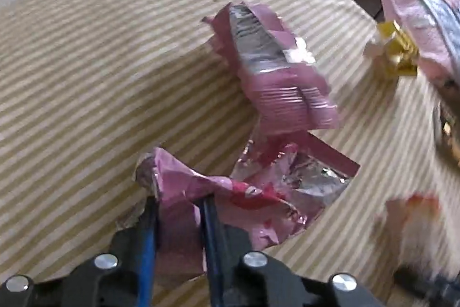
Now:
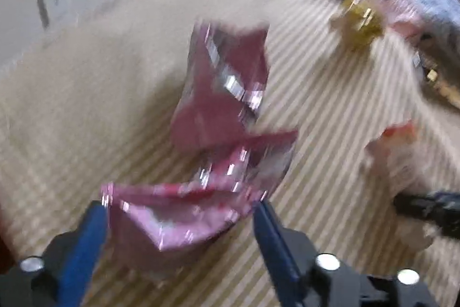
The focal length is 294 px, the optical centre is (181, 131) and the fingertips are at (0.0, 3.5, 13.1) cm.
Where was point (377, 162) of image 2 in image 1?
[391, 222]
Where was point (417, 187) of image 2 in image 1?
[424, 267]
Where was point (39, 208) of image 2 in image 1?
out of view
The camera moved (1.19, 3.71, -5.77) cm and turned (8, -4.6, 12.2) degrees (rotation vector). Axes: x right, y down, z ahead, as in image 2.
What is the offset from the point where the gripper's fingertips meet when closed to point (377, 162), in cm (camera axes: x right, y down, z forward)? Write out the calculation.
In image 1: (391, 222)
Lens distortion: too large to triangulate
Depth by eye ~ 21.0 cm
Right of the camera ~ 16.8 cm
Down from the camera ~ 2.7 cm
Offset = (right, down, depth) - fingertips = (16.8, 2.7, 21.0) - (0.0, 3.5, 13.1) = (16.8, -0.8, 7.9) cm
Would the fingertips close on that exact spot? no
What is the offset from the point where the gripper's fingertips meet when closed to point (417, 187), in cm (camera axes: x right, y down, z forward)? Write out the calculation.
In image 1: (424, 267)
Lens distortion: too large to triangulate
Depth by eye ~ 16.4 cm
Right of the camera ~ 17.7 cm
Down from the camera ~ 4.2 cm
Offset = (right, down, depth) - fingertips = (17.7, 4.2, 16.4) - (0.0, 3.5, 13.1) = (17.7, 0.7, 3.3) cm
Would the fingertips close on that exact spot? no
